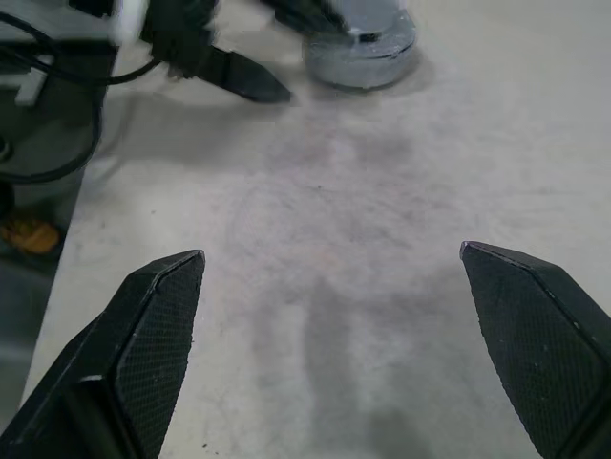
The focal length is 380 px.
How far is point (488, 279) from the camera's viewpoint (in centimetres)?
8.9

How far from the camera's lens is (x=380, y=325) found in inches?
7.20

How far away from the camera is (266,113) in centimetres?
26.5

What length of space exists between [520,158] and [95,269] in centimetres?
26.9

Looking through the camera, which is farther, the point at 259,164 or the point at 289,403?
the point at 259,164

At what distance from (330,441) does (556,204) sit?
192 mm

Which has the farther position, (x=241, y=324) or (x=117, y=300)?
(x=241, y=324)

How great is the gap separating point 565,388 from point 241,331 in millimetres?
141

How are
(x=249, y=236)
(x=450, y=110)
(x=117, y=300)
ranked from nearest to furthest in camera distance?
(x=117, y=300), (x=249, y=236), (x=450, y=110)

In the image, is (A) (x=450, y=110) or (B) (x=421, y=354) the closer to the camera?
(B) (x=421, y=354)

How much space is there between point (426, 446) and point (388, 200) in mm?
131

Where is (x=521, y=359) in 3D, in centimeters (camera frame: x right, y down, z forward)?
(4.5, 2.6, 7.5)

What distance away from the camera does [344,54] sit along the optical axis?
255 millimetres

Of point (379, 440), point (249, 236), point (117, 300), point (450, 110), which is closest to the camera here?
point (117, 300)

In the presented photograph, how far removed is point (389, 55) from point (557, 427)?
0.804 ft

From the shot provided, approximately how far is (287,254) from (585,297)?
0.151 meters

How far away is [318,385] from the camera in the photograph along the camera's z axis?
16.8 centimetres

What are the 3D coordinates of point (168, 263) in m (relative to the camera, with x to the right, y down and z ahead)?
(-0.030, 0.008, 0.084)

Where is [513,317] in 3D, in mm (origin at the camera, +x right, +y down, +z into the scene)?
(45, 19, 78)

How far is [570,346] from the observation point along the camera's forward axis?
6.2 cm

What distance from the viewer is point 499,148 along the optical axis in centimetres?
25.3

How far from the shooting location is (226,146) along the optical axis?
9.80 inches

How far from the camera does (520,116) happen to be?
271 millimetres
